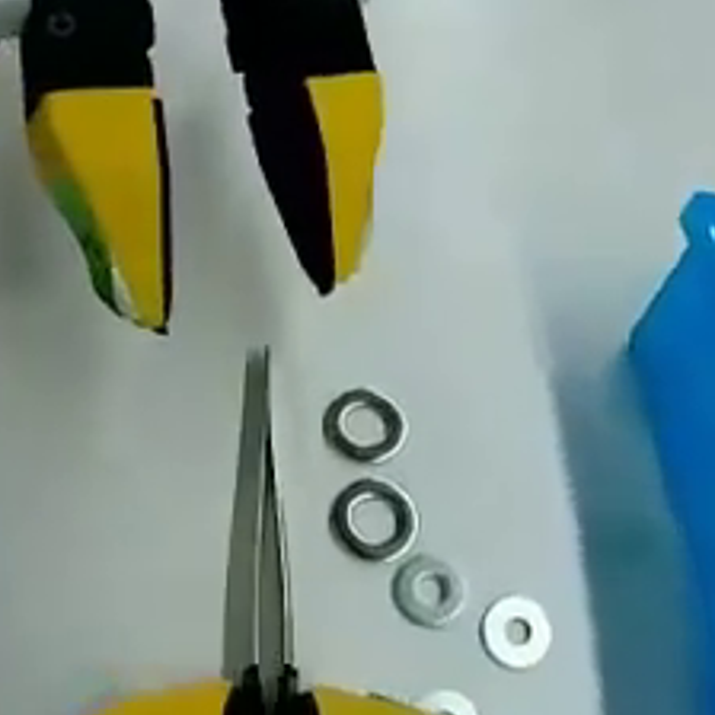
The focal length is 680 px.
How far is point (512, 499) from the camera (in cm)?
15.2
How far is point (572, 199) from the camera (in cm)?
21.5
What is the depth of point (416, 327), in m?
0.18
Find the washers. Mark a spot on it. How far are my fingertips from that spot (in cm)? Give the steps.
Where the fingertips would meet: at (296, 695), depth ≈ 12.5 cm
Washers: at (375, 518), depth ≈ 14.7 cm
Forward = object depth - fingertip depth = 14.7 - 12.5 = 2.2 cm
Right of the fingertips ≈ 1.8 cm
Down from the fingertips ≈ -3.3 cm
Total distance = √(forward² + right² + down²) = √(2.2² + 1.8² + (-3.3)²) = 4.4 cm
